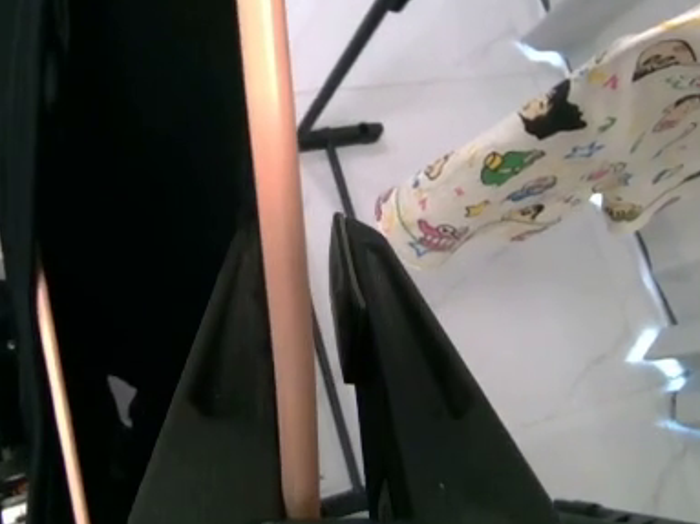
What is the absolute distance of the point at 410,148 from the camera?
136.8 cm

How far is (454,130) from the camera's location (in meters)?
1.422

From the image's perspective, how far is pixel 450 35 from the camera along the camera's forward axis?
149.6cm

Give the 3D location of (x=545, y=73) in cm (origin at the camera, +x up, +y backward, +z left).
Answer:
(47.2, -156.2, -48.0)

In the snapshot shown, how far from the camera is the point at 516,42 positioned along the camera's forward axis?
155.9 cm

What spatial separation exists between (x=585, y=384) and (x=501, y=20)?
90.7cm

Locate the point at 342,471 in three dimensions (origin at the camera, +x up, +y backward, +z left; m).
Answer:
(-0.399, -1.140, 0.018)

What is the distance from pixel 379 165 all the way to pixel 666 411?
32.42 inches

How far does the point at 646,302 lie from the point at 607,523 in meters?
0.910

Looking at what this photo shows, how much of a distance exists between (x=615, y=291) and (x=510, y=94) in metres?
0.523

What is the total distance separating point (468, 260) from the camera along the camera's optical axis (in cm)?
133.8

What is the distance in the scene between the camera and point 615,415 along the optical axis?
135.9 cm

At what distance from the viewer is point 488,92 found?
1.489 m

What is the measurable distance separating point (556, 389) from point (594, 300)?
235mm

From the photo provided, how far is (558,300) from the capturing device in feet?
4.554

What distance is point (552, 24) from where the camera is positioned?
151.8 cm

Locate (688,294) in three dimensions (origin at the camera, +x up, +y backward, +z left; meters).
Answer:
(-0.071, -1.422, -0.731)

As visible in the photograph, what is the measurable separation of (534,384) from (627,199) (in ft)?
2.407
